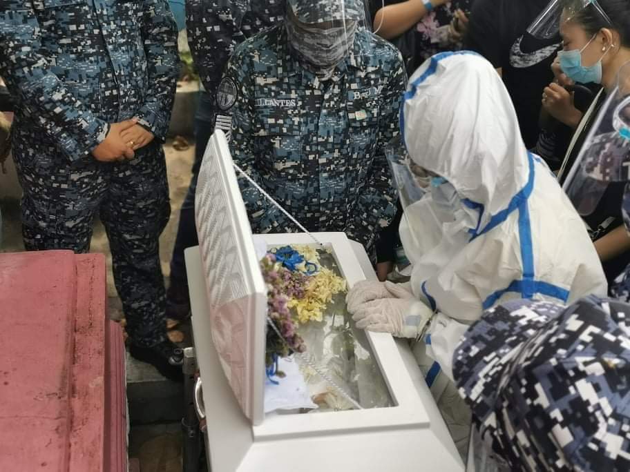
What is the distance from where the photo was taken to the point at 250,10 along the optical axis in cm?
193

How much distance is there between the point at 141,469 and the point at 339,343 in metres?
1.18

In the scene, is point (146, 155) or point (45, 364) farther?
point (146, 155)

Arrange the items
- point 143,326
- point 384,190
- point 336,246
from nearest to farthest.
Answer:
point 336,246
point 384,190
point 143,326

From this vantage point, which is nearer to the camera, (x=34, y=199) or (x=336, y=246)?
(x=336, y=246)

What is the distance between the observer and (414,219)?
4.50 ft

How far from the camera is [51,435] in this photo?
1.00 meters

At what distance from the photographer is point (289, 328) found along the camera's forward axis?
1001 millimetres

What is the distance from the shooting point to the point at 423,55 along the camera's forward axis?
2.42m

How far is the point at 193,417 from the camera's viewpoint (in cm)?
144

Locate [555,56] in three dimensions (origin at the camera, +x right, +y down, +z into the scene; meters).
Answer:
(0.84, -0.63, 2.01)

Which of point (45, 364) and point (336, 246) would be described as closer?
point (45, 364)

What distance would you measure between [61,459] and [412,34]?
1.98 meters

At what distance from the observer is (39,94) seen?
1.56 m

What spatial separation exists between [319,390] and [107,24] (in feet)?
3.95

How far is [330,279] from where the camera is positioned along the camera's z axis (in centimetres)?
137

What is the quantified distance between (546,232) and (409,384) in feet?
1.25

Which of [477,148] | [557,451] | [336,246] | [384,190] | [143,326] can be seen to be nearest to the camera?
[557,451]

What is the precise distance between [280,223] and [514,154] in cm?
80

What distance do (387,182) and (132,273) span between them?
0.98m

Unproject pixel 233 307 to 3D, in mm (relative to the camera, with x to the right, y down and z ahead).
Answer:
(-126, 111, 893)

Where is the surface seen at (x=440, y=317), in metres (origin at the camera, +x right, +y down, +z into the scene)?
(0.26, 0.17, 1.21)

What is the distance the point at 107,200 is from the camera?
75.4 inches
